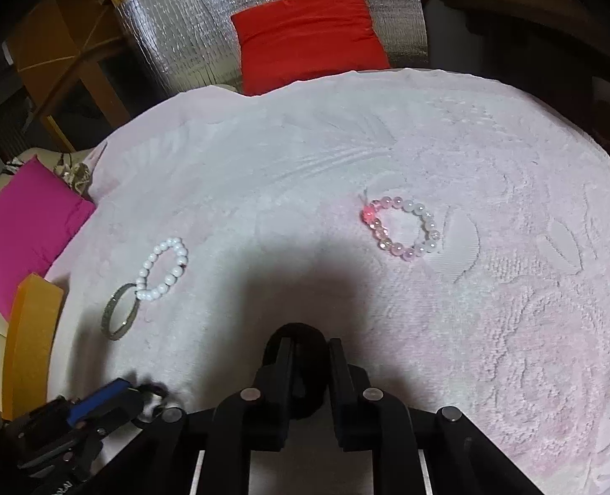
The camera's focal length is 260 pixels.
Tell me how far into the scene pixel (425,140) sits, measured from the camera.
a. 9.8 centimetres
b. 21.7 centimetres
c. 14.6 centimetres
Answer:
b
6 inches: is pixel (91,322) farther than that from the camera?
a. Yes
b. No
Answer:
a
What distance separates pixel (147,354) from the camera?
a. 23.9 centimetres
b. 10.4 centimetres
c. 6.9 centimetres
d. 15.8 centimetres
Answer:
d
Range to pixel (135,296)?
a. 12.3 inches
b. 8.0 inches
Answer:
b
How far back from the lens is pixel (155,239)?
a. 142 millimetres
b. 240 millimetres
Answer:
b
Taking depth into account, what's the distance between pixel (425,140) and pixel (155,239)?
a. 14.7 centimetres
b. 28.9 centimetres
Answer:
b
